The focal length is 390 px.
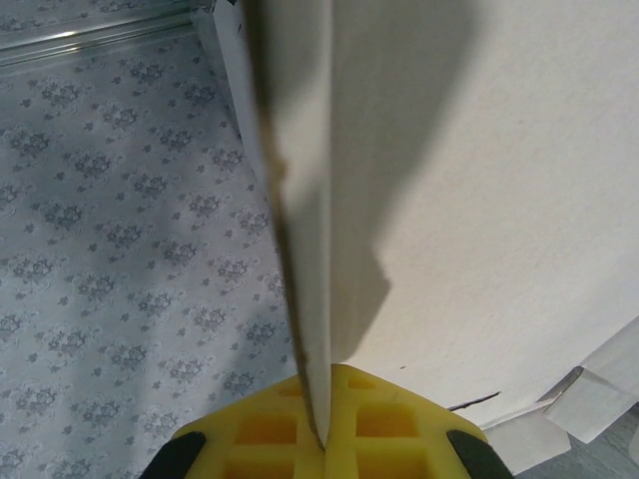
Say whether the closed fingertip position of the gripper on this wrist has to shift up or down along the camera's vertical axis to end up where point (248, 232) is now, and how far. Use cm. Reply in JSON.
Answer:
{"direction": "up", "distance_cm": 4.9}

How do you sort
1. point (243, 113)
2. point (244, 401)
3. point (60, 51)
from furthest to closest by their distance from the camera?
point (60, 51) > point (243, 113) > point (244, 401)

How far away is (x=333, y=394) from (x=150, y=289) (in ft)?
1.955

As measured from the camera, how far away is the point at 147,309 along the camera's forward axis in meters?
0.602

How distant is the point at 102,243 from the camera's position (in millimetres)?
589

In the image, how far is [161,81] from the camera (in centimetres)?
63.2

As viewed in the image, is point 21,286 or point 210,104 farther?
point 210,104

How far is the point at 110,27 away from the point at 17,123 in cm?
19.9

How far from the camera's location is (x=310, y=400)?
0.072m

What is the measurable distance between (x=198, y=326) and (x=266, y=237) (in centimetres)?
18.3

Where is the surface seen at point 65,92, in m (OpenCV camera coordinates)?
(-0.388, -0.225, 0.587)

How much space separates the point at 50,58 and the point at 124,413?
0.544 m

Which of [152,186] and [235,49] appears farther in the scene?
[152,186]

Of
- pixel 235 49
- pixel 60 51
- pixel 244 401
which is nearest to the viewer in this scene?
pixel 244 401

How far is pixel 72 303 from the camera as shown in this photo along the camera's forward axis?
22.48 inches

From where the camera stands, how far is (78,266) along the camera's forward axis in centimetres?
57.7

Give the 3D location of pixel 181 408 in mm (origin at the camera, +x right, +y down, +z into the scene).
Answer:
(-219, 264, 607)

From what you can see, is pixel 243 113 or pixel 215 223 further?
pixel 215 223

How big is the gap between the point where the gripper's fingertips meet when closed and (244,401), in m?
0.025

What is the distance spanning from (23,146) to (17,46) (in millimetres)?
140

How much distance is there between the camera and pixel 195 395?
0.614m

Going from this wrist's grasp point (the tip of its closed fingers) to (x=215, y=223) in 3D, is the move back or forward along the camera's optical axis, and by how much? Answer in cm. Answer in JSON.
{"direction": "forward", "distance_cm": 55.1}

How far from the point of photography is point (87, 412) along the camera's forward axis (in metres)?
0.566

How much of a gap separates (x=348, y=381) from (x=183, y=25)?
71.3 cm

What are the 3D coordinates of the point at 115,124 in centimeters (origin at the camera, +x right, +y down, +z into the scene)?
(-32.2, -18.1, 60.6)

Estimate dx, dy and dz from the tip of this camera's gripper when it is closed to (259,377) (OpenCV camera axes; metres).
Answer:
(-0.104, 0.194, 0.555)

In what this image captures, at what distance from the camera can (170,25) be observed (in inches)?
24.78
